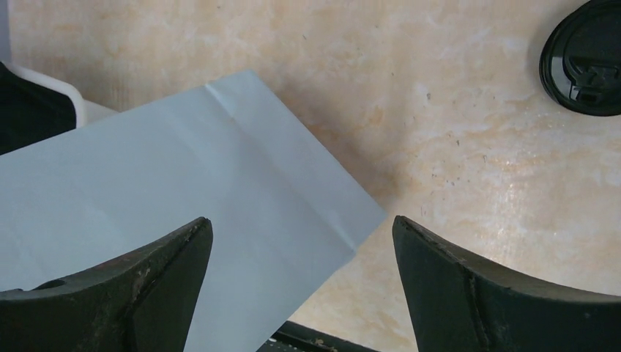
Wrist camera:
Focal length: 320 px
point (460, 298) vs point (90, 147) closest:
point (460, 298)
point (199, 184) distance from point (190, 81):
24.1 cm
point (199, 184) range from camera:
25.2 cm
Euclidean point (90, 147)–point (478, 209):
35.1 cm
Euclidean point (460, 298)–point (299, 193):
20.3 cm
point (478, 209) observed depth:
32.3 cm
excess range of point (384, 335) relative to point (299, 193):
9.7 cm
